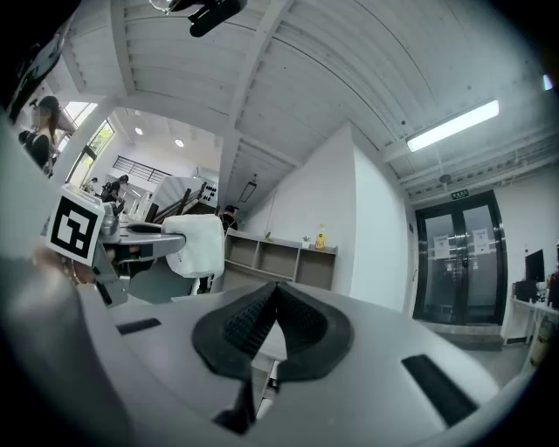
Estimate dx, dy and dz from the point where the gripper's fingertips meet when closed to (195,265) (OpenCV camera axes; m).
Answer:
(-0.139, 0.026, 0.091)

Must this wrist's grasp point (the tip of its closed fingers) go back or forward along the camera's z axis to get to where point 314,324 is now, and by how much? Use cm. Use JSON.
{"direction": "back", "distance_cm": 4.1}

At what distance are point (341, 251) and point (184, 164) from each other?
20.445 ft

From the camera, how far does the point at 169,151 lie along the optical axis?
3.91m

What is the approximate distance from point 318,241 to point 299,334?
33.97 inches

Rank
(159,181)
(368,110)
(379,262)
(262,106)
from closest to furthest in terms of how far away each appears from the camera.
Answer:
(379,262) < (368,110) < (262,106) < (159,181)

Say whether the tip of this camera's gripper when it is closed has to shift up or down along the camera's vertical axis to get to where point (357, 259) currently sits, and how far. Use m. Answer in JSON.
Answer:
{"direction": "down", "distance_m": 0.227}

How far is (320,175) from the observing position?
5.034 feet

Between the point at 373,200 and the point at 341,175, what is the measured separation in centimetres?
39.2

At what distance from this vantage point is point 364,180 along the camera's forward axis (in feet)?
3.58

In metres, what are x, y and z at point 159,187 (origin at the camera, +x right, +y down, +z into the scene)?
(-3.016, -0.819, 2.566)

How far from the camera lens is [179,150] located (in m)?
3.86

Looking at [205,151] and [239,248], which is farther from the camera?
[205,151]

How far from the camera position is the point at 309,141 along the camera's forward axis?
1785 mm

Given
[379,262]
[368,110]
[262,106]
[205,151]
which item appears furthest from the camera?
[205,151]

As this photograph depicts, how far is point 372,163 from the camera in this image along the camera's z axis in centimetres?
129.7

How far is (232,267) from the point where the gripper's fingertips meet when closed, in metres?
1.10

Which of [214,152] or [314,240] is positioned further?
[214,152]

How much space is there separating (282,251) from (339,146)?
1.35m

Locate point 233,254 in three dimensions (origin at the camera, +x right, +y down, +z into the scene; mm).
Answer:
(-399, 297, 1079)

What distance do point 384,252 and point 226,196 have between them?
4590 millimetres

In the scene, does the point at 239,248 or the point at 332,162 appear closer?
the point at 239,248

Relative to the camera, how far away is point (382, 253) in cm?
102.2

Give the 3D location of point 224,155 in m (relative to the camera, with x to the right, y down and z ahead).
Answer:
(-1.014, -1.181, 2.183)

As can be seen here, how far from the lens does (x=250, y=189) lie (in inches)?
113.83

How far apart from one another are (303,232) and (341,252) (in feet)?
1.93

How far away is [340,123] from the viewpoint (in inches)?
54.11
